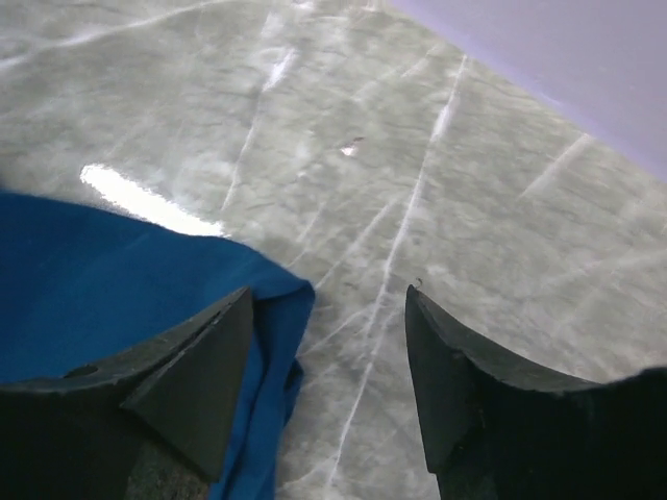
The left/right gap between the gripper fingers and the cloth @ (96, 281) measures 11.6 cm to the left.
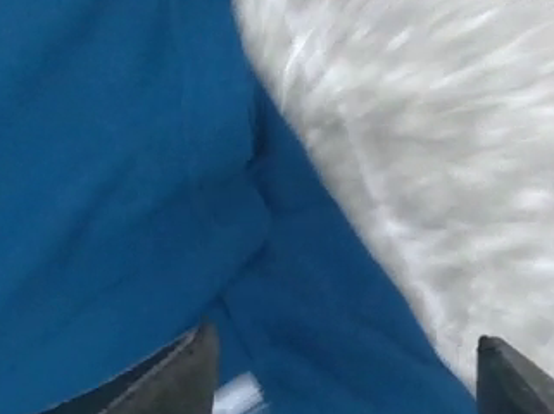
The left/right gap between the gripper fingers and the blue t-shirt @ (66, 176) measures 11.0 cm to the left.
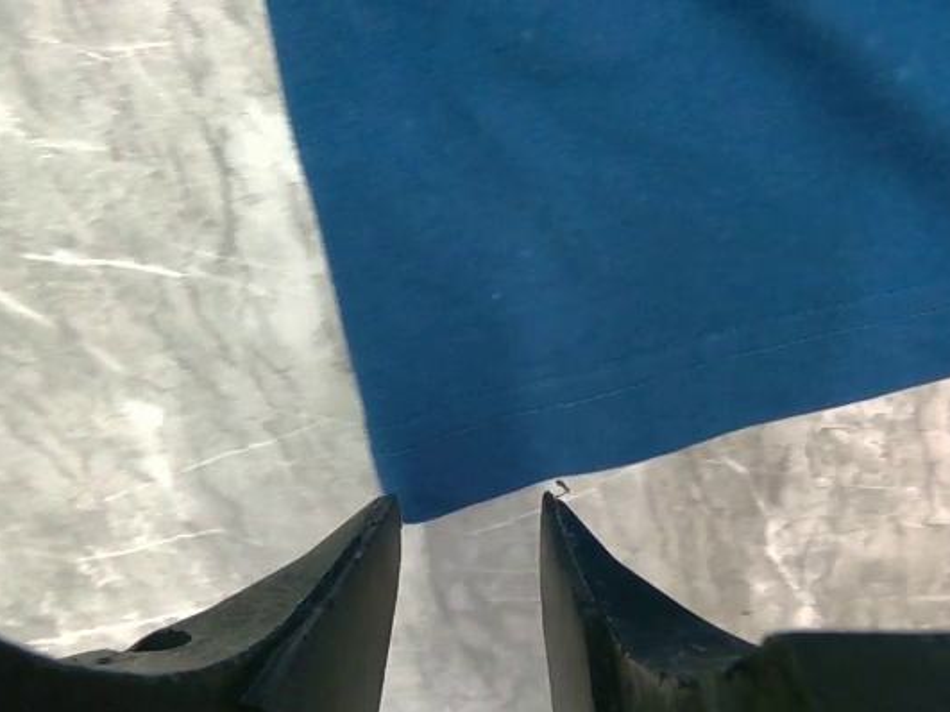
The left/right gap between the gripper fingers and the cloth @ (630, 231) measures 3.5 cm to the right.
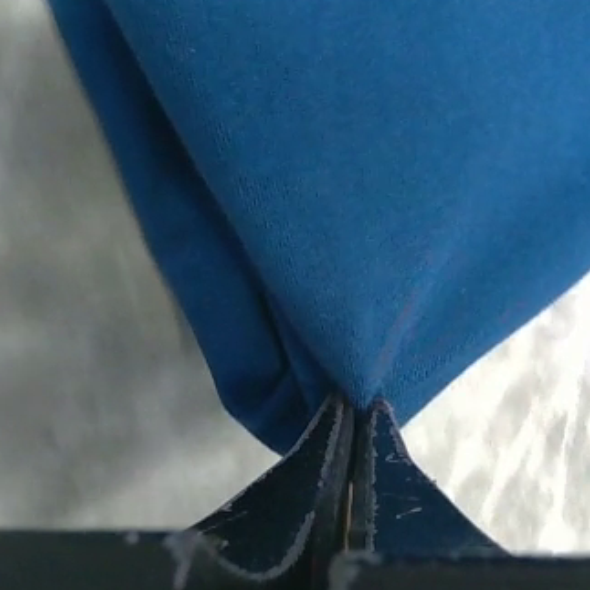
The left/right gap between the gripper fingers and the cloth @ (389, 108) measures 0.5 cm to the right.
